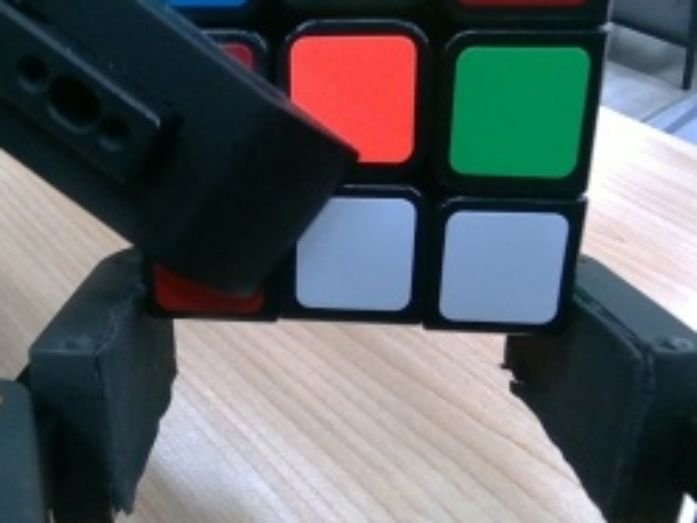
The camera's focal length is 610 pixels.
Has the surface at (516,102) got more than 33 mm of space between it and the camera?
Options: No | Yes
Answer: Yes
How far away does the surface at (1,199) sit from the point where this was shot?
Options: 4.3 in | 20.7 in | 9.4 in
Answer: 9.4 in
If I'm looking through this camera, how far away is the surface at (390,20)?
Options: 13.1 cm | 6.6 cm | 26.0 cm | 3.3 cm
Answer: 6.6 cm
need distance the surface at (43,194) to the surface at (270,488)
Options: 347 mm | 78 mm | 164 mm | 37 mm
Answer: 164 mm
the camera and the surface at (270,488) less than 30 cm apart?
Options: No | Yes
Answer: Yes
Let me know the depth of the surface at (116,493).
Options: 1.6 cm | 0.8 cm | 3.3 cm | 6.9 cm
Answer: 6.9 cm
